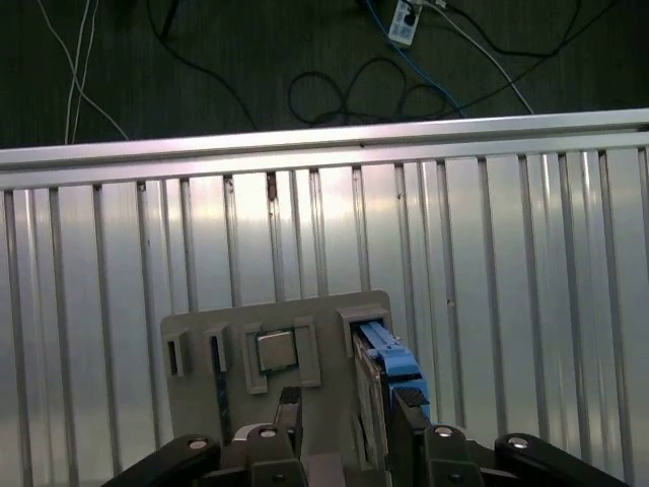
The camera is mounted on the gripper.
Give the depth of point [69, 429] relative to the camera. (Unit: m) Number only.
0.364
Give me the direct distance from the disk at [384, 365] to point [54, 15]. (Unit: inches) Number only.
59.8
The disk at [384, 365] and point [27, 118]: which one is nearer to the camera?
disk at [384, 365]
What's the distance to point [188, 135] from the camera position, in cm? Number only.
120.4
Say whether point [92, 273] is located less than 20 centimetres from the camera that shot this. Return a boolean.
False
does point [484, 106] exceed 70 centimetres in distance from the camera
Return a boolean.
True
